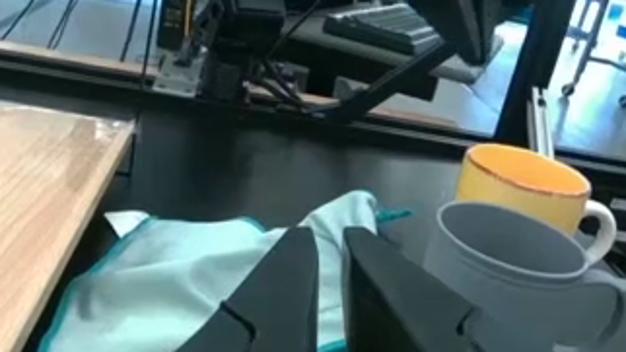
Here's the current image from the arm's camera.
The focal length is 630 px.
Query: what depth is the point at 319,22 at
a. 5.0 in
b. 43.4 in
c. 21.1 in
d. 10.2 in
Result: b
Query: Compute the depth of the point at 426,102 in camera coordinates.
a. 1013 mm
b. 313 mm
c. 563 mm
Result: a
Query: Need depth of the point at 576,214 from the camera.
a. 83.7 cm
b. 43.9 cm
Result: b
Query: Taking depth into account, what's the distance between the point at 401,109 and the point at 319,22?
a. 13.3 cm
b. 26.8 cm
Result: b
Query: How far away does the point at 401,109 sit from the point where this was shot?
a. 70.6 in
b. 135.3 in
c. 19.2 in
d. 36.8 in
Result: d
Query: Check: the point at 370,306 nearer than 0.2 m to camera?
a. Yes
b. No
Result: a
